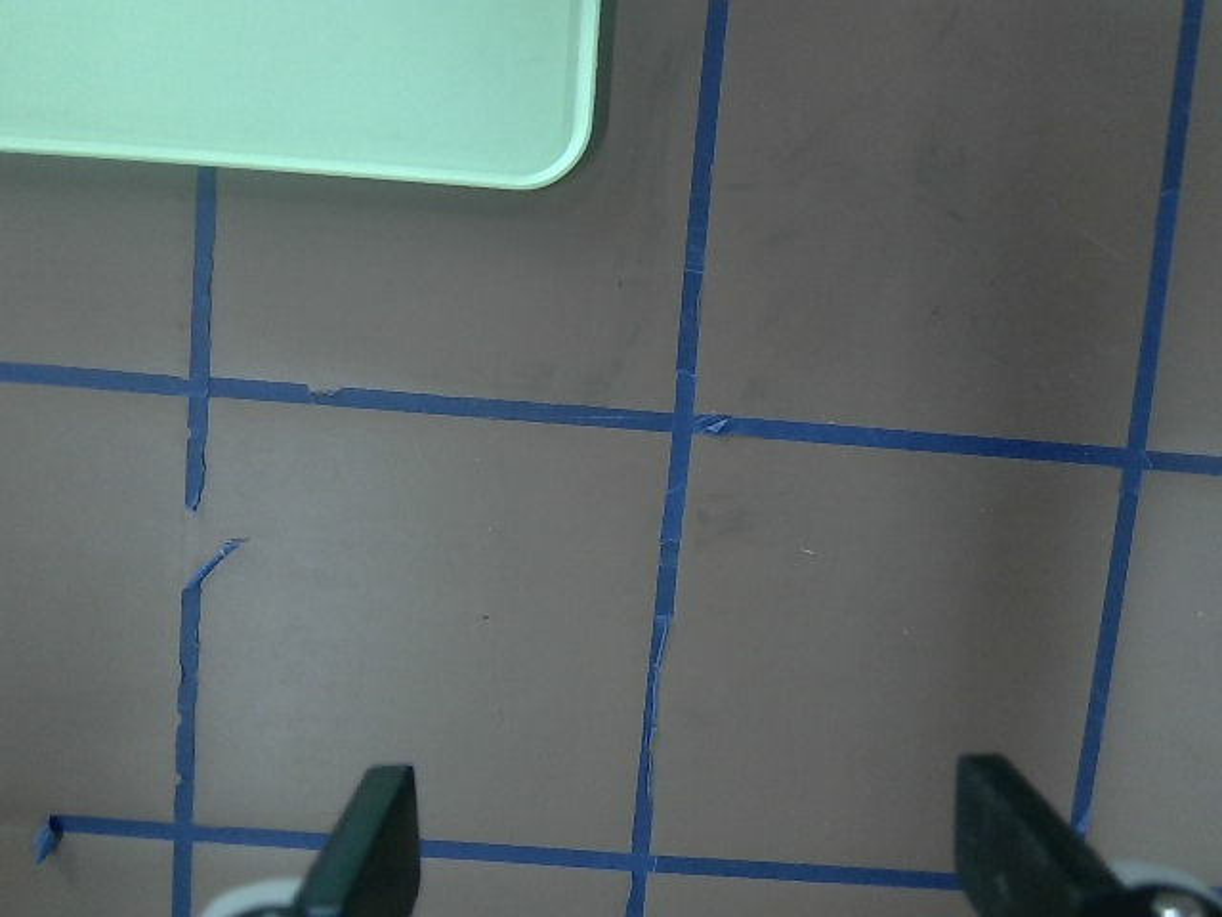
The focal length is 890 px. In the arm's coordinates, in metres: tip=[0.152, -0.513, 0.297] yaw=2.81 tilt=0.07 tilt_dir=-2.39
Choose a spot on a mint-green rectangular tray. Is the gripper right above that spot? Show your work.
Mint-green rectangular tray: at (413, 90)
Going straight down, the gripper lands at: (625, 548)
Error right in the picture ≈ -0.097 m
Error up in the picture ≈ 0.227 m
Picture right, in the arm's axes = (cos(yaw), sin(yaw)) = (cos(2.81), sin(2.81)) = (-0.946, 0.326)
Picture up, in the arm's axes = (-sin(yaw), cos(yaw)) = (-0.326, -0.946)
Move = error right · picture right + error up · picture up = -0.097 · (-0.946, 0.326) + 0.227 · (-0.326, -0.946) = (0.018, -0.246) m
Target = tip + move = (0.152, -0.513) + (0.018, -0.246) = (0.170, -0.759) m
Length of the move = √(0.018² + (-0.246)²) = 0.247 m
Lined up (within 0.02 m)? 0.247 ≥ 0.02, so no
